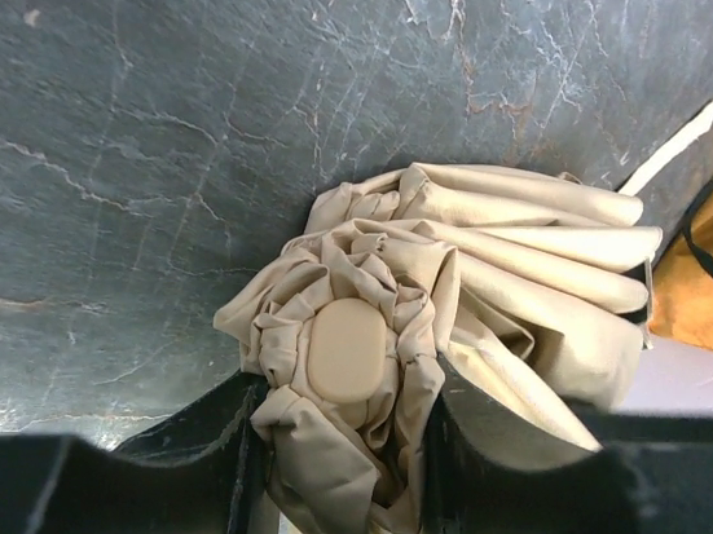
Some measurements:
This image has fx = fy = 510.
**Question:** Which is further into the scene, the umbrella at column 479, row 269 or the surface at column 307, row 387?
**Answer:** the umbrella at column 479, row 269

**Question:** Which is further into the scene, the surface at column 148, row 367 or the surface at column 435, row 473?
**Answer:** the surface at column 148, row 367

**Question:** Which is further into the scene, the surface at column 307, row 286 or the surface at column 227, row 298?
**Answer:** the surface at column 227, row 298

**Question:** distance from camera to the surface at column 322, row 356? Roughly is fine.
**Answer:** 0.10 m

